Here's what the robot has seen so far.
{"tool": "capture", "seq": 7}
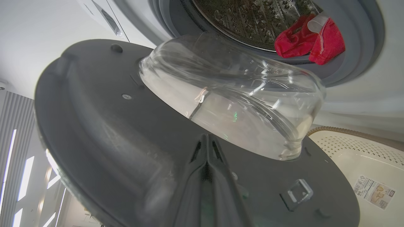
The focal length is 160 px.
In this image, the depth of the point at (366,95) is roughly 10.1 inches.
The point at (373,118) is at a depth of 11.7 inches.
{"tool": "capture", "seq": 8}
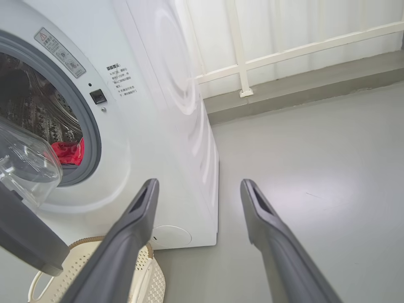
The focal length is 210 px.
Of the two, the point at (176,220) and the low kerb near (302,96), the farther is the low kerb near (302,96).
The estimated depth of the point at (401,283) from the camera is 15.4 inches.
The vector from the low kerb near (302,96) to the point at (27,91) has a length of 43.4 inches.
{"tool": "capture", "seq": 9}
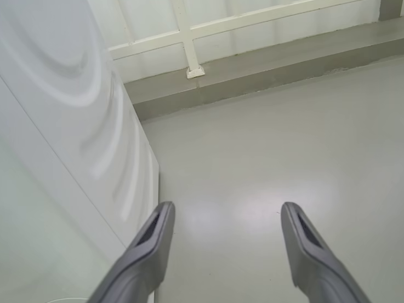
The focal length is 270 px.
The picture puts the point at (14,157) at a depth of 9.4 inches.
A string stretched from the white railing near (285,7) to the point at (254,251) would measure 34.2 inches.
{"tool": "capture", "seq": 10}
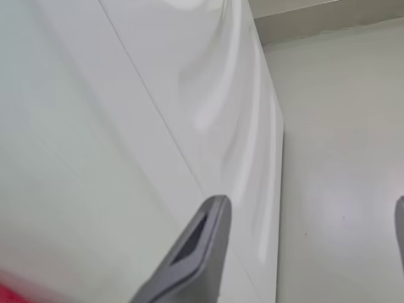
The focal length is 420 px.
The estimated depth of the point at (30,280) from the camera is 13.8 inches.
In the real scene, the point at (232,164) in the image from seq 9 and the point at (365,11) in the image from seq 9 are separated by 37.1 inches, point to point.
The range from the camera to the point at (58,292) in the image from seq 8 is 18.7 inches.
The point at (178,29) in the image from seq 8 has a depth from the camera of 21.6 inches.
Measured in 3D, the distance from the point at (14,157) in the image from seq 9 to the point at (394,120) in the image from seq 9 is 32.0 inches.
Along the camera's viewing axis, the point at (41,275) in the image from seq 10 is 13.5 inches out.
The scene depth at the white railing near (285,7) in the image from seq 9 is 38.1 inches.
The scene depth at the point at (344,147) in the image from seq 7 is 16.9 inches.
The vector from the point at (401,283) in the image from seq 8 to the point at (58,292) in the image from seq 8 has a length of 29.1 inches.
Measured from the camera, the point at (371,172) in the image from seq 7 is 16.0 inches away.
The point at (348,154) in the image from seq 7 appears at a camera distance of 17.4 inches.
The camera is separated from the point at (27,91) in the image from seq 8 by 23.2 inches.
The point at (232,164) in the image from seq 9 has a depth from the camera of 28.3 inches.
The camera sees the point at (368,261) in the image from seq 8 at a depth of 17.3 inches.
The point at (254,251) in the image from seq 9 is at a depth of 19.9 inches.
